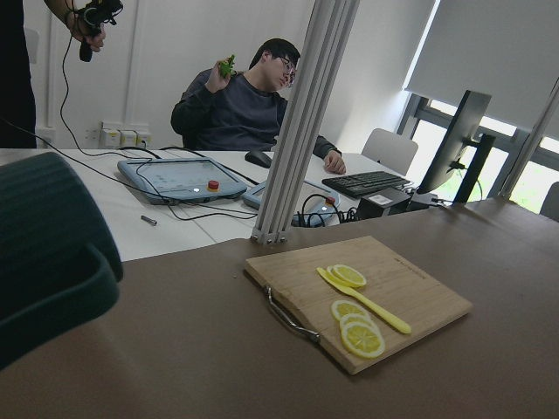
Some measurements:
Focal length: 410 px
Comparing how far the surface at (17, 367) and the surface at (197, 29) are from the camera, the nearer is the surface at (17, 367).
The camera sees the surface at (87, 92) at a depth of 7.5 ft.
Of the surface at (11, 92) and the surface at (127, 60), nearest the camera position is the surface at (11, 92).
